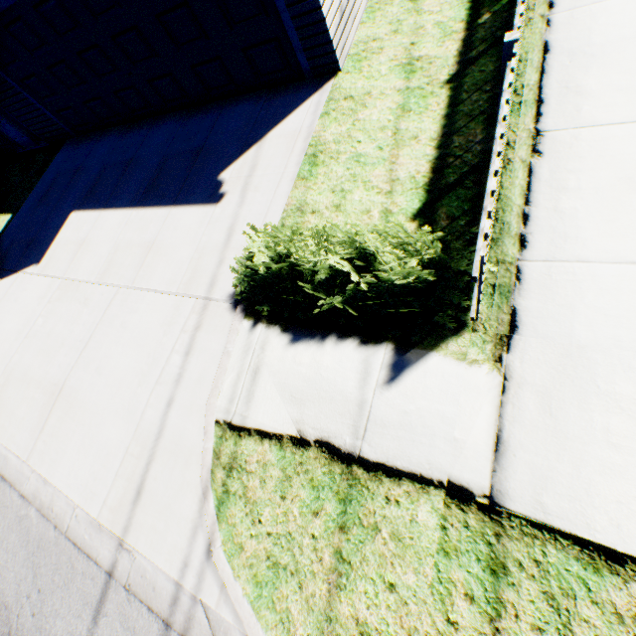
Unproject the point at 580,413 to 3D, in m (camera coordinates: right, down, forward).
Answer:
(2.19, 0.80, 2.65)

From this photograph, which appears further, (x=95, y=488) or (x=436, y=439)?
(x=95, y=488)

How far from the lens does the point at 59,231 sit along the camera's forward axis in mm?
8164

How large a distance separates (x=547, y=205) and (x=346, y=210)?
7.96ft

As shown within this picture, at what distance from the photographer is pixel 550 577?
7.71 ft

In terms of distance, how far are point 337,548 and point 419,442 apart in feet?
4.05

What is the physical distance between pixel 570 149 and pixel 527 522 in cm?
387

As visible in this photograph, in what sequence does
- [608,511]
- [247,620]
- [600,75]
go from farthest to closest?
[600,75]
[247,620]
[608,511]

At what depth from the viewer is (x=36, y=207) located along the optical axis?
30.9ft

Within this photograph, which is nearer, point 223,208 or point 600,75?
point 600,75

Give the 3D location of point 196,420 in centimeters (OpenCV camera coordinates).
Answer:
(-159, 135, 416)

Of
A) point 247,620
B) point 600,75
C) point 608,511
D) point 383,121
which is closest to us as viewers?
point 608,511

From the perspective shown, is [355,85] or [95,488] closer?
[95,488]

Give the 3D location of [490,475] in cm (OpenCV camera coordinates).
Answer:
(148, 135, 272)

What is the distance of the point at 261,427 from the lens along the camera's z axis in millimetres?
3719

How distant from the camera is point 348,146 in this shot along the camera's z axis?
17.0ft

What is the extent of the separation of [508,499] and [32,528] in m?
6.19

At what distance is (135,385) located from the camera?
4844 mm

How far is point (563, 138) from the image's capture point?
3.67 metres

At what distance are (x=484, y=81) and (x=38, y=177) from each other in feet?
42.5

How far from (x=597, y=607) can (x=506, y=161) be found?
429 centimetres

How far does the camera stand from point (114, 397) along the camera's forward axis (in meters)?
4.92

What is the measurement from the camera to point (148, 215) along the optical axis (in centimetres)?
676
